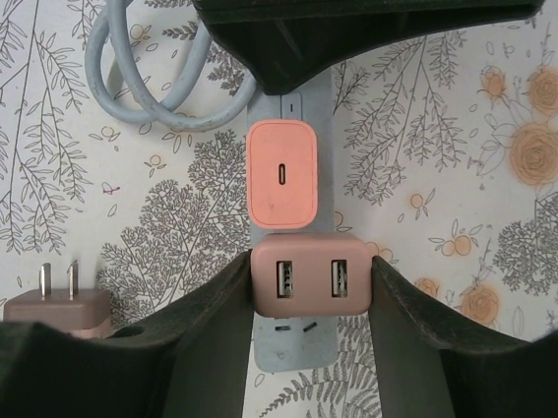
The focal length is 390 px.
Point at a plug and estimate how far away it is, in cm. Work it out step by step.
Position in the image: (307, 274)
Opposite edges: (310, 233), (312, 317)
Apparent size = √((312 - 310)² + (317 - 233)²) = 84 px
Physical size ≈ 2.9 cm
Depth = focal length × physical size / apparent size = 390 × 2.9 / 84 = 13.5 cm
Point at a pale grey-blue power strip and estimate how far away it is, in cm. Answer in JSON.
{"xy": [305, 343], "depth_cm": 20.2}
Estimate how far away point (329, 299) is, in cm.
13.2
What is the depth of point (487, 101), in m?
0.24
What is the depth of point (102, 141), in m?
0.21
